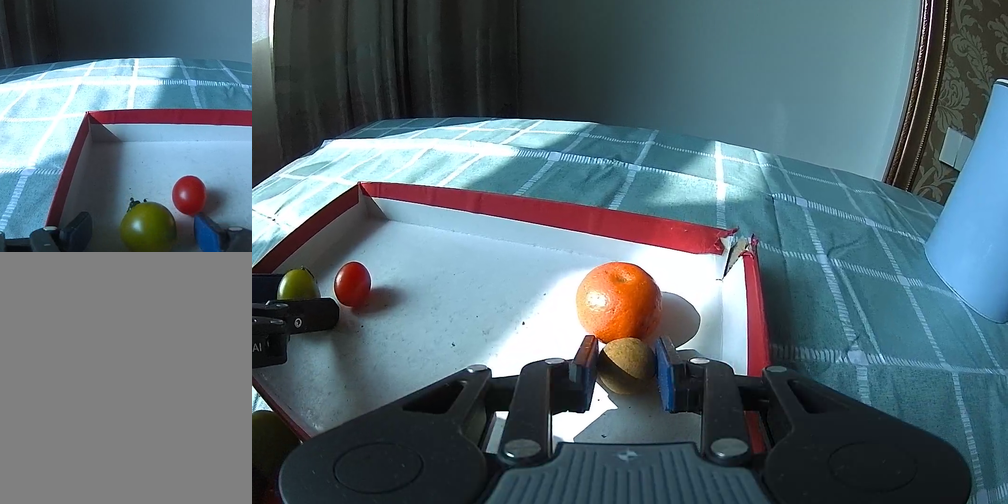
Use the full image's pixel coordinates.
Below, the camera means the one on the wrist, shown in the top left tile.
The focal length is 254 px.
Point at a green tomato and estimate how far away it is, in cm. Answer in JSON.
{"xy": [147, 231], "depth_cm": 13.3}
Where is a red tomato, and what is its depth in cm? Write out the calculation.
Position in the image: (188, 195)
Edge pixels: (183, 214), (195, 176)
Apparent span = sqrt((195 - 183)**2 + (214 - 176)**2) = 40 px
True span ~ 2.8 cm
Distance from the camera = focal length * true span / apparent span = 254 * 2.8 / 40 = 17.8 cm
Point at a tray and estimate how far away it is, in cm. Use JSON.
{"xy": [205, 117], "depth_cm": 25.0}
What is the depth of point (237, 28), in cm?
90.1
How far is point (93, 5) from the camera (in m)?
0.986
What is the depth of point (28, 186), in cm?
20.7
